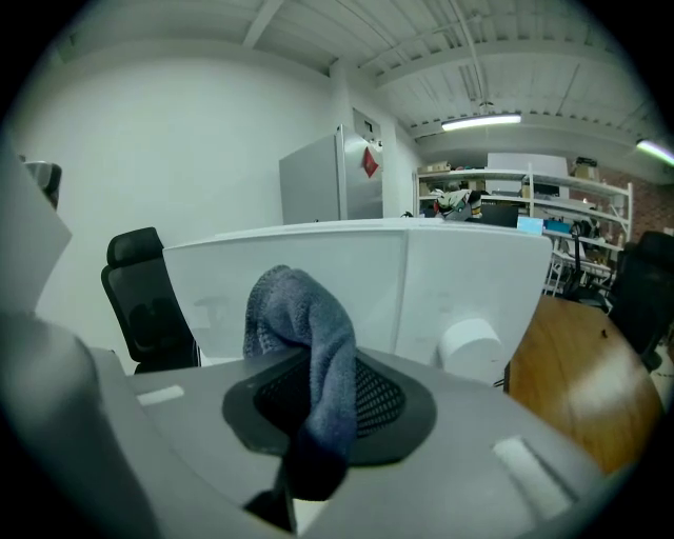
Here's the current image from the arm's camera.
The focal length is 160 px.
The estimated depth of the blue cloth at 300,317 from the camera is 4 in.
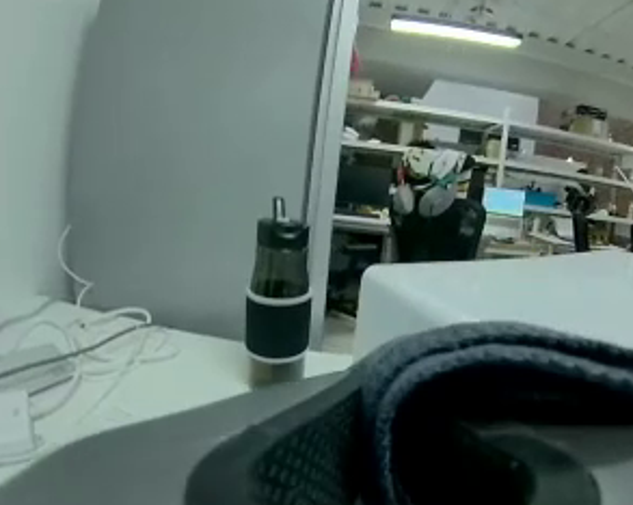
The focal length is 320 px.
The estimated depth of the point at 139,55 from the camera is 22 in.
